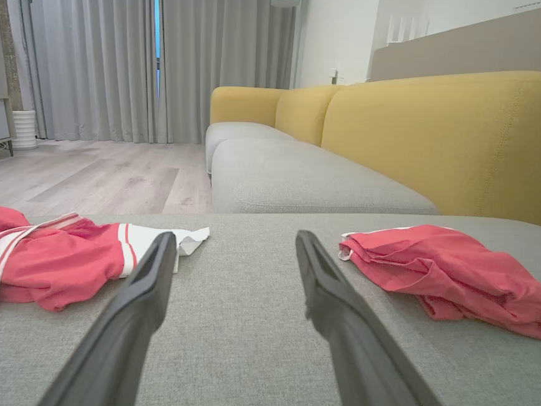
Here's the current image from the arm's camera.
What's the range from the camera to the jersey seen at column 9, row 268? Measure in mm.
246
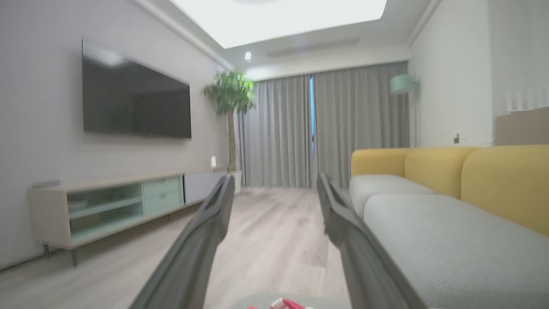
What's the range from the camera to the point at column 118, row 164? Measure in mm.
1876
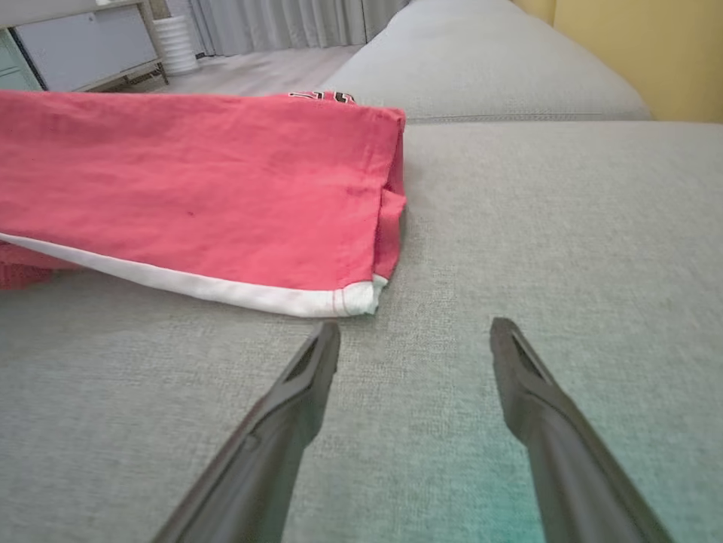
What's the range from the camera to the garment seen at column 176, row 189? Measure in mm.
210
